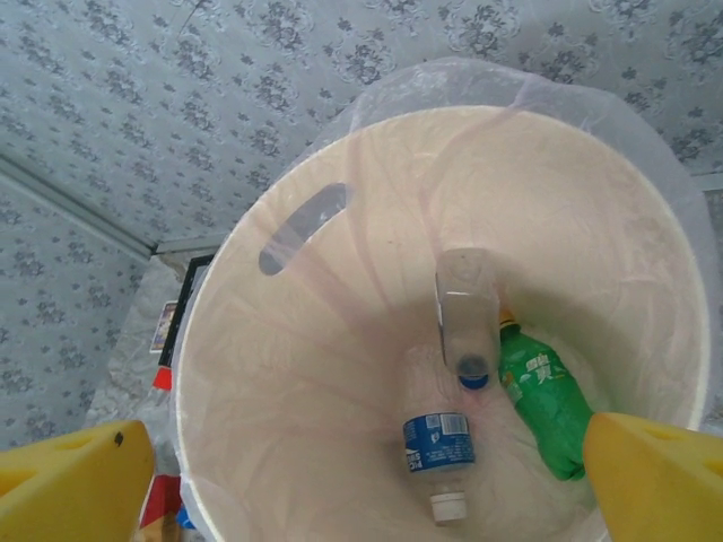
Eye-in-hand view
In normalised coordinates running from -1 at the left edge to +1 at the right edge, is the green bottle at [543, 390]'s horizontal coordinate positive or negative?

positive

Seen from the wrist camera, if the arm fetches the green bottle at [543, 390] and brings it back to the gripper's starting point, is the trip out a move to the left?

no

